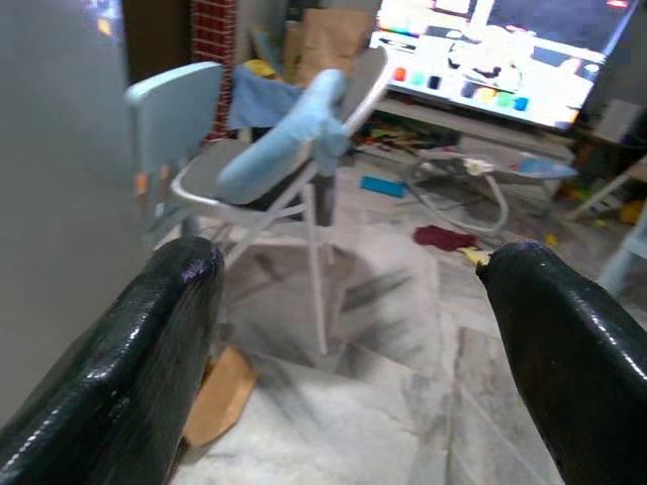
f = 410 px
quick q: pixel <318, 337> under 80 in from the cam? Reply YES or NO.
YES
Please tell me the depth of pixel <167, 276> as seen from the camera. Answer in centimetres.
7.4 cm
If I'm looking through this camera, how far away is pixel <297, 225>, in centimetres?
85.1 cm
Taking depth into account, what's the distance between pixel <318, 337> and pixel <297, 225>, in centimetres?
32.4 cm
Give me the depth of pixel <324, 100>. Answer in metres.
0.800 m
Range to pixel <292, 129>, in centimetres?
72.1 cm
